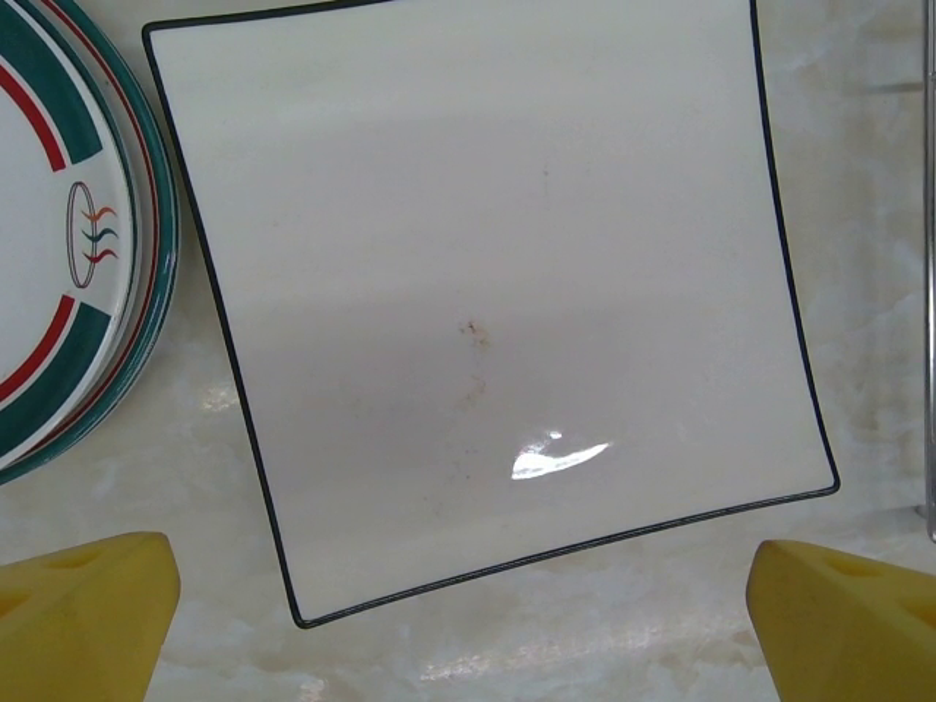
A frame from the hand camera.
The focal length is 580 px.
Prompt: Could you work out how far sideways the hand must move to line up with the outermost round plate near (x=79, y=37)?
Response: Left by 12.4 cm.

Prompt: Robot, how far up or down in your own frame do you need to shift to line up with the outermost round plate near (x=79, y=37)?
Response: Up by 8.4 cm.

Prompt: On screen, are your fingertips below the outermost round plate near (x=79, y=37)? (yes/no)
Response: Yes.

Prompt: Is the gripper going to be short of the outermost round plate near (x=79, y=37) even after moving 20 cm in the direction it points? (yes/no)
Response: No.

